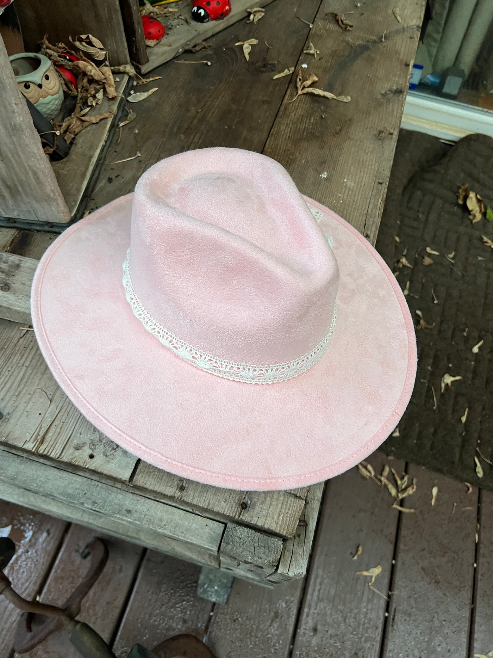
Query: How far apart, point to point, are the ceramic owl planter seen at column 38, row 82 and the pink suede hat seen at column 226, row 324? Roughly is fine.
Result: ~429 millimetres
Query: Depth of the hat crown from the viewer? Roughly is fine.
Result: ~584 millimetres
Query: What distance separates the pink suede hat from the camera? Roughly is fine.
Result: ~610 millimetres
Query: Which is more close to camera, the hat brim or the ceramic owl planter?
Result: The hat brim
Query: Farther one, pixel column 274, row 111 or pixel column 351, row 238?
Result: Pixel column 274, row 111
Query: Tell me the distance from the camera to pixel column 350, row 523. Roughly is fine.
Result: ~1036 millimetres
